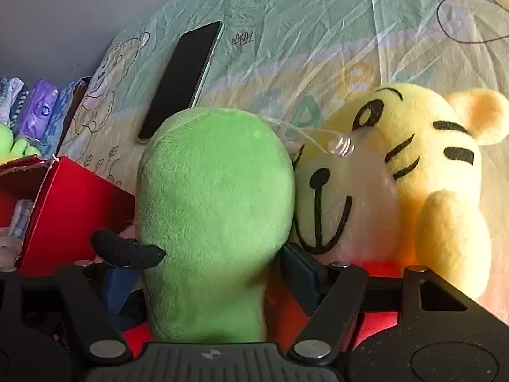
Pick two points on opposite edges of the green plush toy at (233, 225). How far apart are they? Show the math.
Physical size ~ 5.9 cm
Endpoints: (136, 223), (289, 227)
Apparent size = sqrt((289 - 136)**2 + (227 - 223)**2) = 153 px
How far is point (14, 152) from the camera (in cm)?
61.6
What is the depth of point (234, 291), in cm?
12.3
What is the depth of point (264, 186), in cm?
12.8
